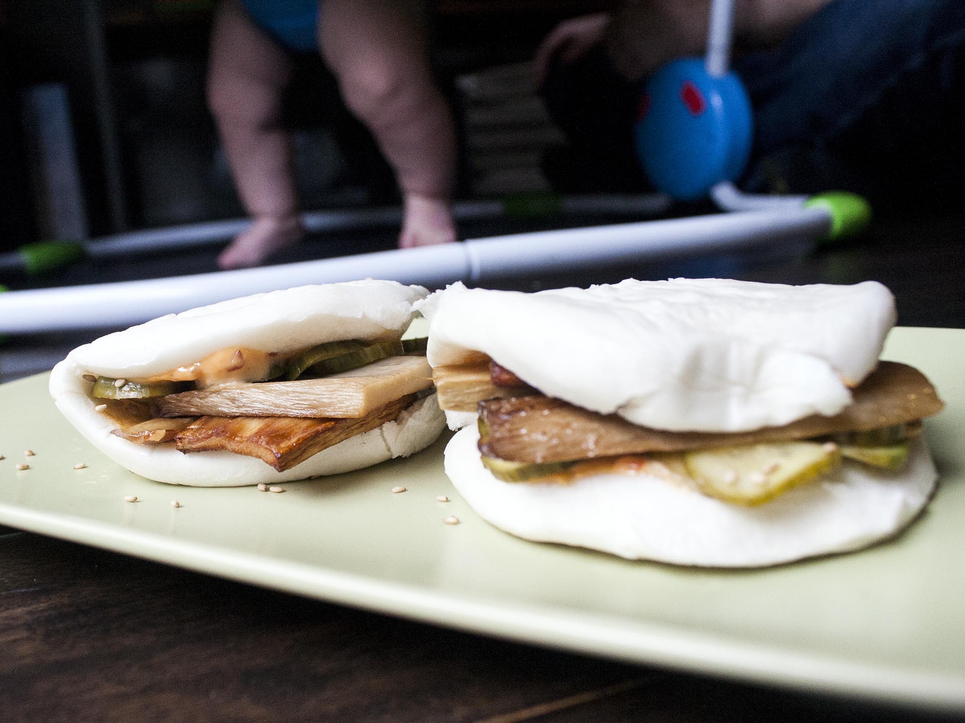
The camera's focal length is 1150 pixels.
Question: What is the length of the bao bun with filling near 683,393 at its widest or tallest, whichever is longer? Answer in cm. Tell me briefly.
Answer: close to 10 centimeters

Question: depth of the pickle slice near 759,469
Answer in cm. Tell me briefly.
Answer: Looks like 23 centimeters.

